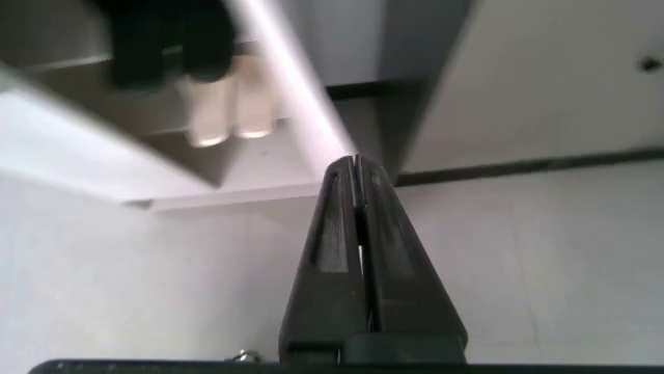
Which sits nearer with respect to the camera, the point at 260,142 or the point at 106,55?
the point at 106,55

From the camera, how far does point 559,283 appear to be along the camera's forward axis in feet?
2.931

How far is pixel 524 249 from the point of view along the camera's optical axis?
911mm

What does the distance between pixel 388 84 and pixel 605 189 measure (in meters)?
0.673

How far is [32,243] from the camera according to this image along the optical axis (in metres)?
1.015

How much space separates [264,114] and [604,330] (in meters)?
1.015

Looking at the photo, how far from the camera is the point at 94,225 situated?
3.308 ft

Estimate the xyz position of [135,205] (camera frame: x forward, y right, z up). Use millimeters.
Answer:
(1012, -576, -63)

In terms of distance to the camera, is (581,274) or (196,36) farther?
(581,274)

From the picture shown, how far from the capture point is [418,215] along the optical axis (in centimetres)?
94.3

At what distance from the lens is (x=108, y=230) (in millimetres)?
1002

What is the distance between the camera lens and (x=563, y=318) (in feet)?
2.904

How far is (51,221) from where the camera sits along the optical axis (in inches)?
40.31

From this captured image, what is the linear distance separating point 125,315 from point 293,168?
2.113 ft

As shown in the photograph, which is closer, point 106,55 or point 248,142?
point 106,55

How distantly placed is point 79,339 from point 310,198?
2.509 ft

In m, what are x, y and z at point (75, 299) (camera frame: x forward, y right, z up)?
(0.970, -0.726, -0.333)

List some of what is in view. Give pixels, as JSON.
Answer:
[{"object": "white slippers", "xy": [223, 105]}]
